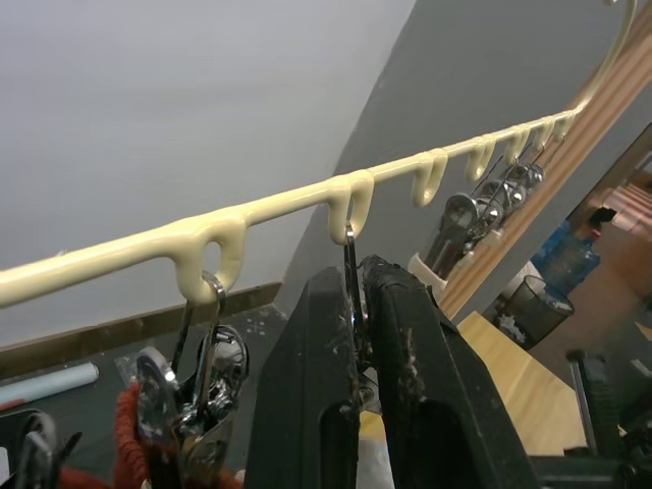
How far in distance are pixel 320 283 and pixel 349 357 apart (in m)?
0.023

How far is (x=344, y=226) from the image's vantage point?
0.101 metres

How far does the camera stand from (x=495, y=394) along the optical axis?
0.063 metres

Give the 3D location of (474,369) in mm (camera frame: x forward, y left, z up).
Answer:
(66, -24, -21)

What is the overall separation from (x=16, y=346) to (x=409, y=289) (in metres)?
1.035

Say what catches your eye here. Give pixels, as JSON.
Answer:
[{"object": "clip", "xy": [356, 306]}]

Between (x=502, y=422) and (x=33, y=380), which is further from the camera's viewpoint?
(x=33, y=380)

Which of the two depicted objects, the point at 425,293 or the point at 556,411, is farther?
the point at 556,411

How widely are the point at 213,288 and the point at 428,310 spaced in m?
0.043

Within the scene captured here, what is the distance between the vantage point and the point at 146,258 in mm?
70

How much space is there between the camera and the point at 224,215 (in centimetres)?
8.1

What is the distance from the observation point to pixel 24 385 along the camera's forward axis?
82.5 cm

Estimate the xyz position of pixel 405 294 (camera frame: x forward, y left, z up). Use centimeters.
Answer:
(7.9, -1.6, -1.0)

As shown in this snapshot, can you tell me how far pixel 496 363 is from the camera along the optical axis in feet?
1.648

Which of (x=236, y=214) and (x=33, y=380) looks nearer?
(x=236, y=214)

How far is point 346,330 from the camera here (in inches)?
2.74

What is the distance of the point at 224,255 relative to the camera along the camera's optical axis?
0.084 meters
